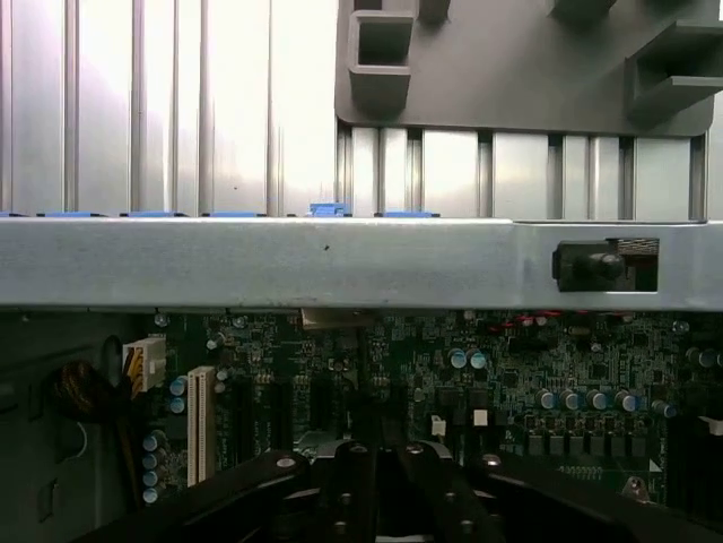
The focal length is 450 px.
> Now determine: the spot at pixel 639,126 or the spot at pixel 591,498, which is farther from the camera? Answer in a sentence.
It's the spot at pixel 639,126.
> Is it the spot at pixel 96,256 or the spot at pixel 567,434 that's closer to the camera? Answer in a sentence.
The spot at pixel 96,256 is closer to the camera.
> Distance of the spot at pixel 199,457 from the lens in cm? Answer in a sentence.
The spot at pixel 199,457 sits about 22.3cm away.
> In three-dimensional space, how far apart are the spot at pixel 199,457 and the spot at pixel 262,385 in cm? Tell me briefly.
approx 4.7cm
> Guess how far the spot at pixel 252,40 is from the lens. I need it in cm. Tell me briefly.
Somewhere near 25.1cm.
> Compute the depth of the spot at pixel 262,385 in camera coordinates. I need it in cm. Tell me briefly.
23.5cm, roughly.
